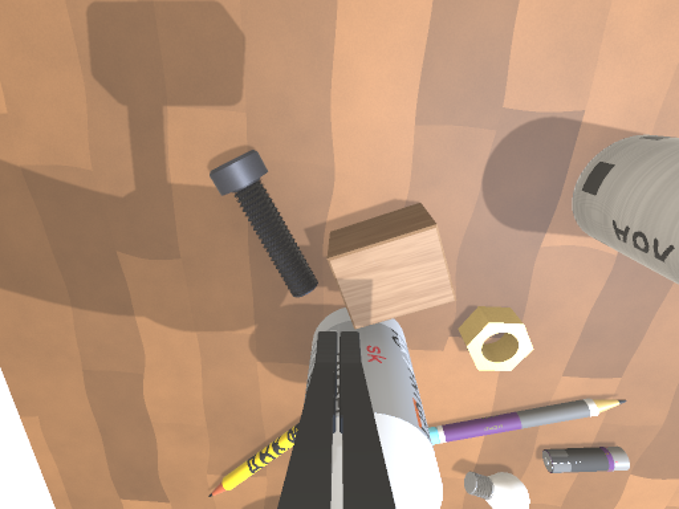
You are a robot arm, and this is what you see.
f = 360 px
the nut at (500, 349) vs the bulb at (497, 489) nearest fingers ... The nut
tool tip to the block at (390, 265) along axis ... 2.6 cm
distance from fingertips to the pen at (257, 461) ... 16.3 cm
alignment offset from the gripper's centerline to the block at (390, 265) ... 2.3 cm to the right, 2.0 cm up
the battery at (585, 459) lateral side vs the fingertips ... Right
